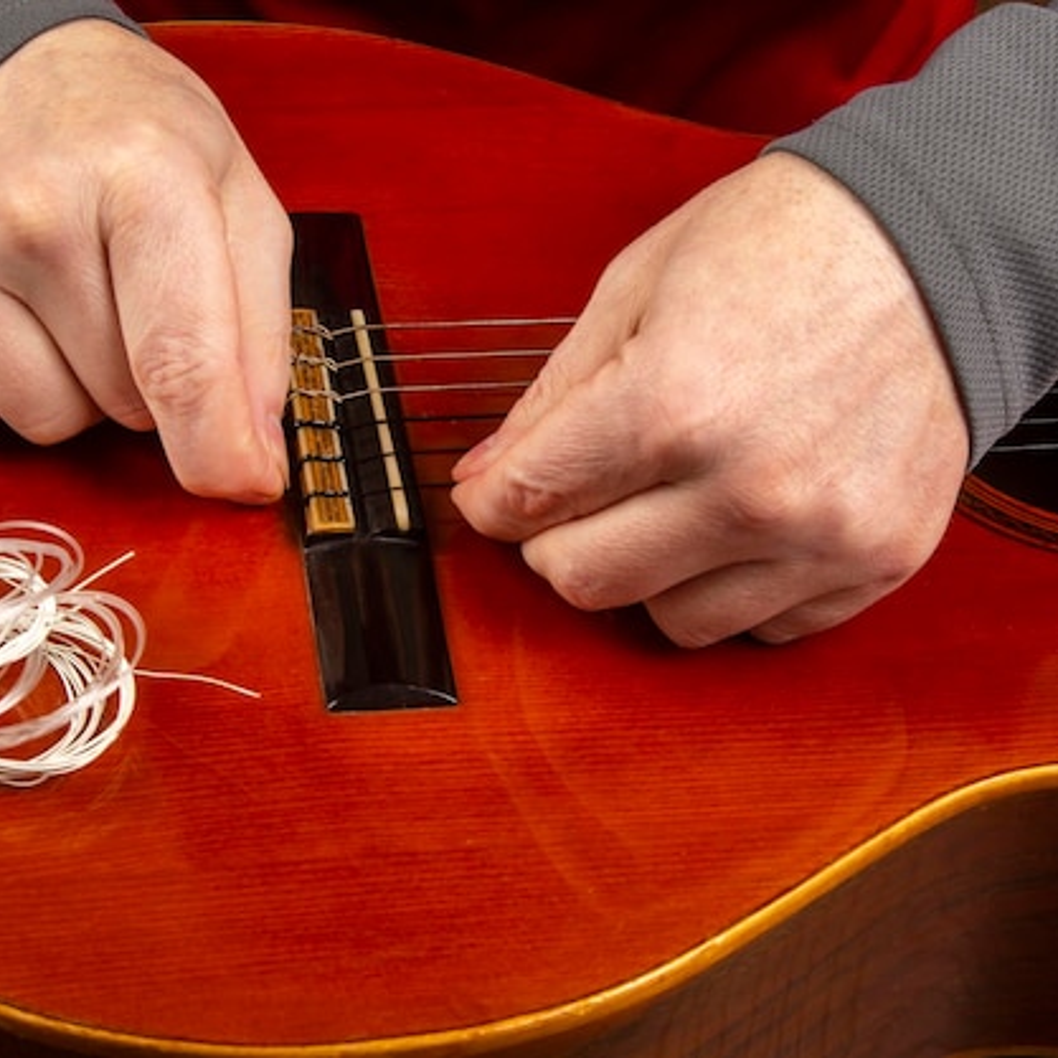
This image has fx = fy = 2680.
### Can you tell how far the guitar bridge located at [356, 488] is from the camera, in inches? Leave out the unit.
38.5

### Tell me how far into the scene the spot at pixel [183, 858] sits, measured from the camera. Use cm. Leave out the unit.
86.4

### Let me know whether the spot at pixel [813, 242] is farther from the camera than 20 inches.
Yep.

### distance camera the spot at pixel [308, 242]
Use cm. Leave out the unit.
106.3

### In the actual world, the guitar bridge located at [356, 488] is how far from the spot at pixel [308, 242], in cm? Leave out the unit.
13.2

